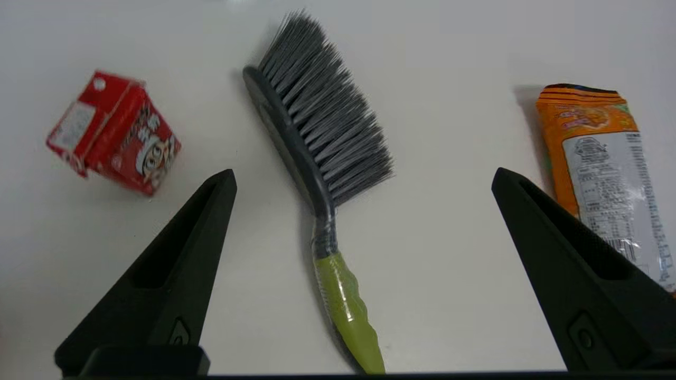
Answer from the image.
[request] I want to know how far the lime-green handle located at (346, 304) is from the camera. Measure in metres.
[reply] 0.248
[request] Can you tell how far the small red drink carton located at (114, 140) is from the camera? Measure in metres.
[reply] 0.183
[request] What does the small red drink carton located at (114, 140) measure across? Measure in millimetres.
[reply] 52
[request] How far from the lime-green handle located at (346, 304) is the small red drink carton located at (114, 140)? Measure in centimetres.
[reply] 18.0
